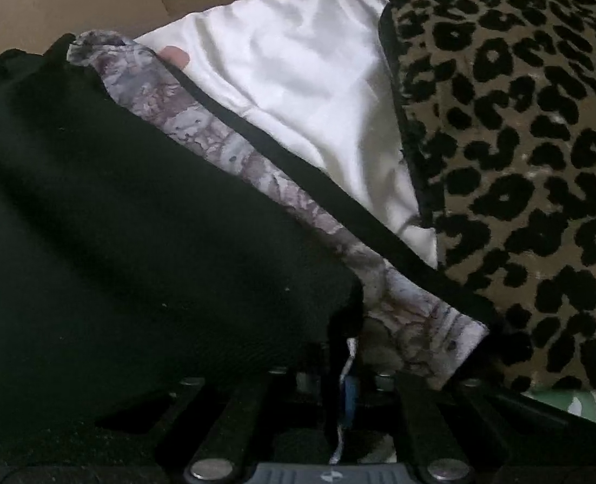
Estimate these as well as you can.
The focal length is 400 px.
Of the grey patterned cloth @ (x=241, y=151) and the leopard-print cushion @ (x=555, y=151), the lower depth value goes to the leopard-print cushion.
The distance from the camera to point (x=331, y=81) is 27cm.
The straight-line distance between the leopard-print cushion @ (x=555, y=151) and the grey patterned cloth @ (x=241, y=151) is 18cm.
Point (x=306, y=101) and point (x=458, y=238) are 15cm apart.
From the camera's viewpoint, the farther of point (x=226, y=66) and point (x=408, y=158) is point (x=226, y=66).
The segment joining point (x=389, y=317) and point (x=226, y=66) has a length of 26cm.
The depth of point (x=389, y=317) is 17cm.
As far as I can tell, point (x=458, y=238) is 18cm from the camera.
